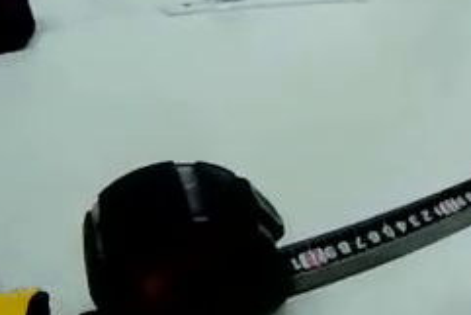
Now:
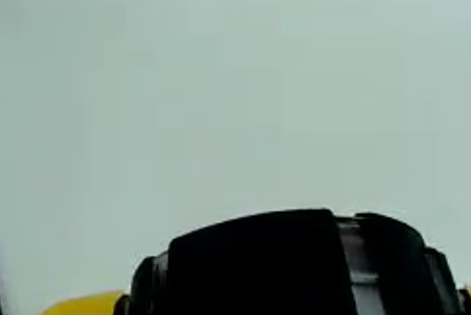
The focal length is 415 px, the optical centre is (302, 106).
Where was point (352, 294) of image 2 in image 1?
[187, 196]
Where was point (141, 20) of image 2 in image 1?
[54, 93]
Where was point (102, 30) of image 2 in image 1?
[27, 105]
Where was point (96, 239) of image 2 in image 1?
[54, 245]
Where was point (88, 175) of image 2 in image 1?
[40, 206]
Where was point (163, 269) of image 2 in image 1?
[95, 208]
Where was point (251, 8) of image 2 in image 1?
[135, 69]
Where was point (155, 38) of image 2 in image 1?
[67, 104]
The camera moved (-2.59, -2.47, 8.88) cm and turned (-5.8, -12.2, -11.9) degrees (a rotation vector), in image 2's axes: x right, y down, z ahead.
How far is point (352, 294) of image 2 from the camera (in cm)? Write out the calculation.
Same point in image 1: (187, 196)
Lens distortion: too large to triangulate
Depth by eye ≈ 7.6 cm
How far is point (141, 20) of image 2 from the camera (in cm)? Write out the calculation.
Same point in image 1: (54, 93)
Lens distortion: too large to triangulate
Depth by eye ≈ 29.1 cm
